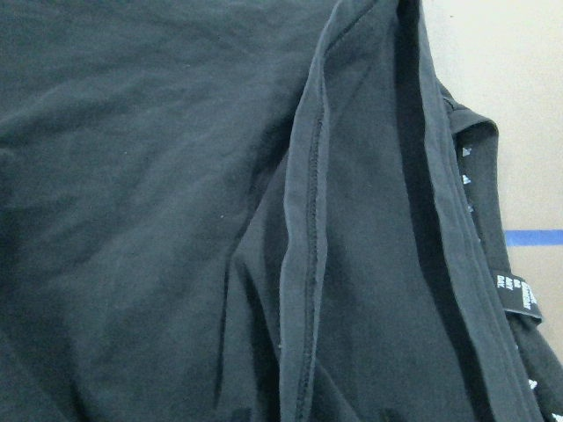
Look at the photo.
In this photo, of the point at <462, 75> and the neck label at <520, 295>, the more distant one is the point at <462, 75>.
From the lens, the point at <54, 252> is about 7.9 inches away.
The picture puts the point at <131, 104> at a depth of 9.5 inches.
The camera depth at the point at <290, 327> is 7.3 inches.
